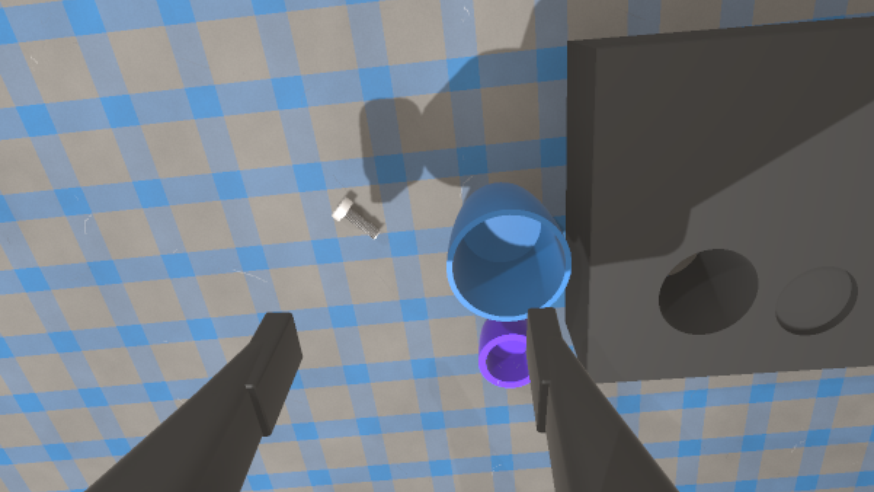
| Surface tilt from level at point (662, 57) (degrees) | 0 |
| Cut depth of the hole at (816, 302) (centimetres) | 0.4 |
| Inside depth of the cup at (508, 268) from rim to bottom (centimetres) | 4.5 |
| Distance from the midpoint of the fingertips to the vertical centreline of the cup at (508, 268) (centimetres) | 3.6 |
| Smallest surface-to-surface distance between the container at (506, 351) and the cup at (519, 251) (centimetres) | 2.4 |
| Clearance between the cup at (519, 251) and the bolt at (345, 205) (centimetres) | 3.6 |
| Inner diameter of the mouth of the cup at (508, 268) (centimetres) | 4.5 |
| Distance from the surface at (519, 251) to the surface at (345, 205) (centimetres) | 8.6 |
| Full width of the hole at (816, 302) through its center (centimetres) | 3.3 |
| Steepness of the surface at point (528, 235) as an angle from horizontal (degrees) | 1 |
